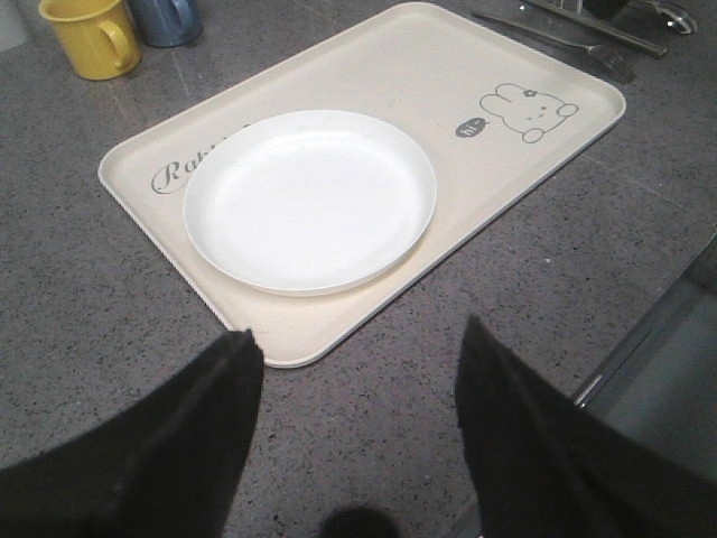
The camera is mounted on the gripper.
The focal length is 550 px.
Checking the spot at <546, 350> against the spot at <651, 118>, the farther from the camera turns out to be the spot at <651, 118>.
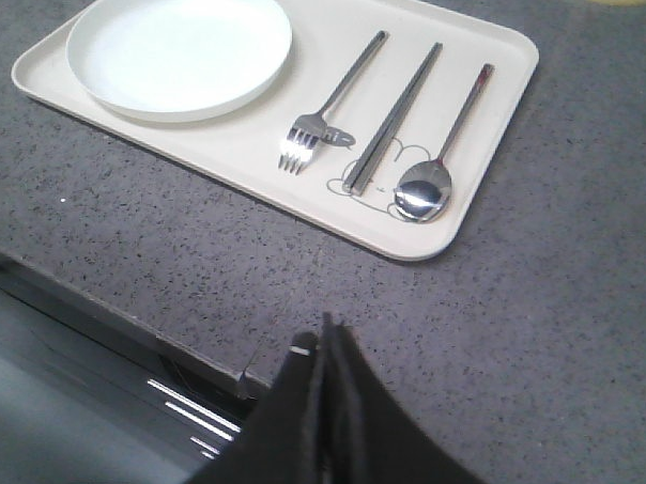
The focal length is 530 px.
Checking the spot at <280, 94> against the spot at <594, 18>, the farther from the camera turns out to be the spot at <594, 18>.
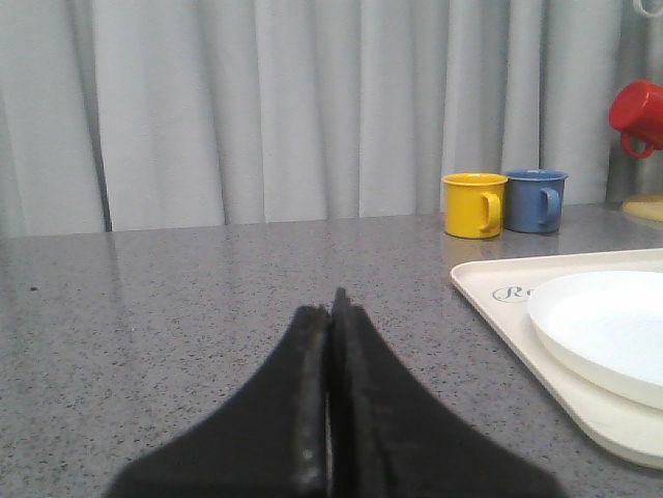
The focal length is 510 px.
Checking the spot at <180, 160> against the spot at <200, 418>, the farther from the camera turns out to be the spot at <180, 160>.
